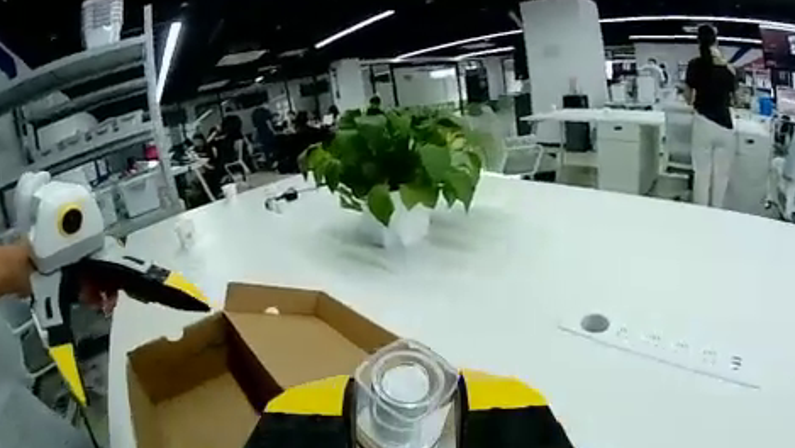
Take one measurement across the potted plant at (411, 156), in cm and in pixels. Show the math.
True span ≈ 27.6 cm
Edges: (355, 210), (453, 116)
Span in pixels = √((453 - 355)² + (210 - 116)²) = 136 px
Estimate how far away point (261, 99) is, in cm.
574.6
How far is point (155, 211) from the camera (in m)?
1.893
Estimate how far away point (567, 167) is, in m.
4.040
